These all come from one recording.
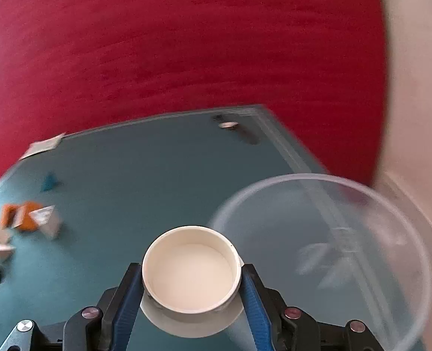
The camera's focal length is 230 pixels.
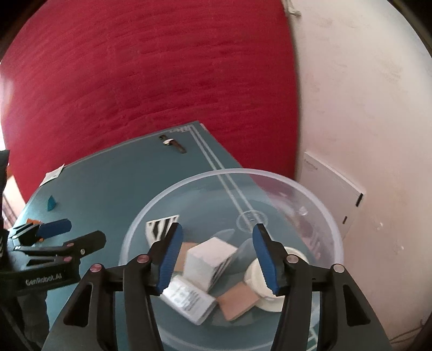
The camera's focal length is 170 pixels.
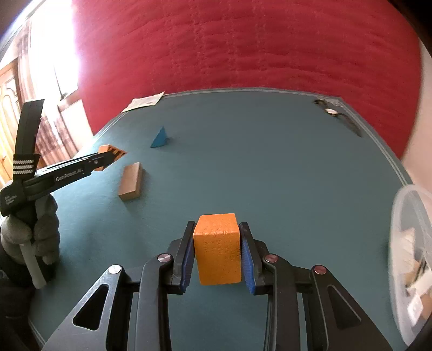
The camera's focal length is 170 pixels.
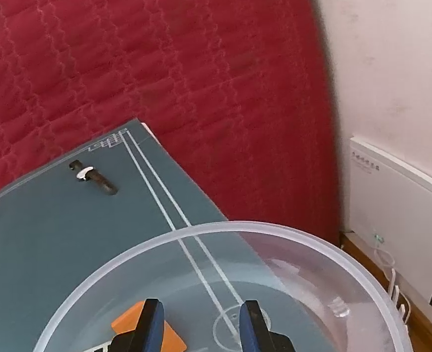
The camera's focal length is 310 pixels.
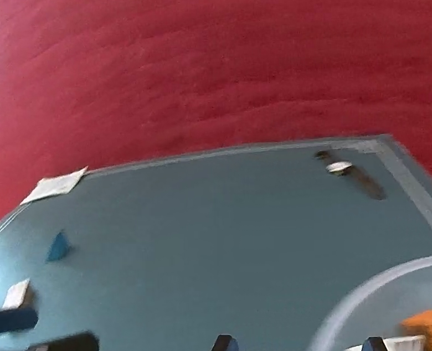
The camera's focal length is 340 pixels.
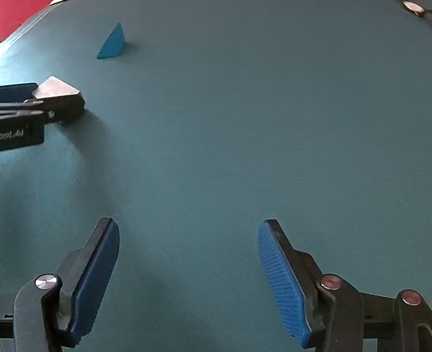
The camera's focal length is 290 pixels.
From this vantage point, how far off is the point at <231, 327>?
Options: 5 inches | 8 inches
5 inches

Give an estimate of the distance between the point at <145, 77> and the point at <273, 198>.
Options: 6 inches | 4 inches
6 inches

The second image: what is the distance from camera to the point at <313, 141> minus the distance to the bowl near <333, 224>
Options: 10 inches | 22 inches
22 inches

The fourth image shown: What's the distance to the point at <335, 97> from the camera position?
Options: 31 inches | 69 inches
31 inches

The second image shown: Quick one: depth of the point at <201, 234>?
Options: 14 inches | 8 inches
8 inches

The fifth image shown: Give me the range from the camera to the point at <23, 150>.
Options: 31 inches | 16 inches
31 inches

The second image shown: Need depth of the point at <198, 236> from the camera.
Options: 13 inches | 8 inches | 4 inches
8 inches

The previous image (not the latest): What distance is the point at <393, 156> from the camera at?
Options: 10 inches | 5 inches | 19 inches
19 inches

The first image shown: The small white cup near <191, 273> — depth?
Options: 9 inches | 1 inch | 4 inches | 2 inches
4 inches

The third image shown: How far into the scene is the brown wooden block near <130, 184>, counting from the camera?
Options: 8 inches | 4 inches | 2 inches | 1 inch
8 inches

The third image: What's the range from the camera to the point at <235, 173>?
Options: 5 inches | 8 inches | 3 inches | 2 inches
8 inches

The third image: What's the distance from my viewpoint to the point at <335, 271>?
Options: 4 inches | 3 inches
4 inches

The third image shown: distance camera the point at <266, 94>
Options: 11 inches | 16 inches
16 inches

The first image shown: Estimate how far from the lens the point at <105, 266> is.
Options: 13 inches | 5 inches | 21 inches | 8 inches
8 inches

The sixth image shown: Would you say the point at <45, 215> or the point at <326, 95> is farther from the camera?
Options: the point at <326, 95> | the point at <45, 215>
the point at <326, 95>

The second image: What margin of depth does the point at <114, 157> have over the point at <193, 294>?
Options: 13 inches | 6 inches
13 inches

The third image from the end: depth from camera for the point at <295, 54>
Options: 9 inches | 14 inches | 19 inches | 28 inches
28 inches

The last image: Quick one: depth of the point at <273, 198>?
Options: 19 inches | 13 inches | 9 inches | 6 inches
6 inches

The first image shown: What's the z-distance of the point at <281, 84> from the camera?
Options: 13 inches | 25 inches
25 inches

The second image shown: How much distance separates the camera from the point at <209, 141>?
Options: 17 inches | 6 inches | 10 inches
17 inches

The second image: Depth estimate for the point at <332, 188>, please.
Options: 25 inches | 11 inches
25 inches

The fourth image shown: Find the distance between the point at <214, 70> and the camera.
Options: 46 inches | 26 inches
26 inches

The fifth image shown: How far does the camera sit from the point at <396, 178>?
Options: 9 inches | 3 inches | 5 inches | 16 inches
16 inches

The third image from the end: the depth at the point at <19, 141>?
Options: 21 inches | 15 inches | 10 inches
21 inches

